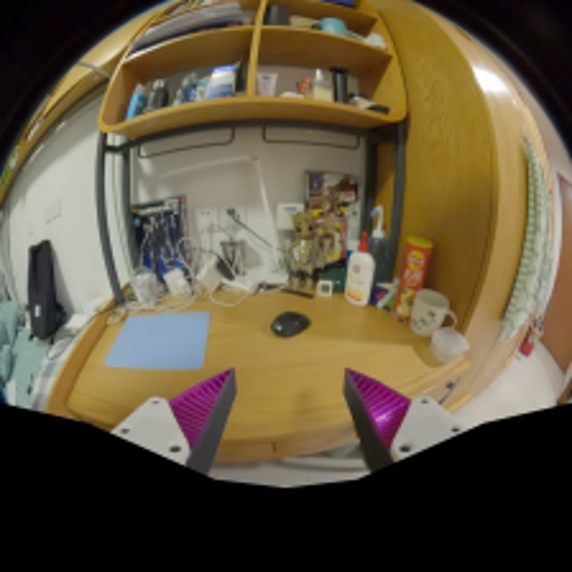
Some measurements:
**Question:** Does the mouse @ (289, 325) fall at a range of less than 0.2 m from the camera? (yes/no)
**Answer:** No

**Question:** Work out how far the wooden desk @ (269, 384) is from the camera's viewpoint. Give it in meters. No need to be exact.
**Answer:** 0.38

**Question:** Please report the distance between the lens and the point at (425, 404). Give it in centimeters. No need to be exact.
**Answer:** 9

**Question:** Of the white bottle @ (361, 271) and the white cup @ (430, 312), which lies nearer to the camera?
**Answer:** white cup

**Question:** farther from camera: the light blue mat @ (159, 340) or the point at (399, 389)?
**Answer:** light blue mat @ (159, 340)

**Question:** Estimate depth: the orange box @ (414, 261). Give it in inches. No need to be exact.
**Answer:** 19

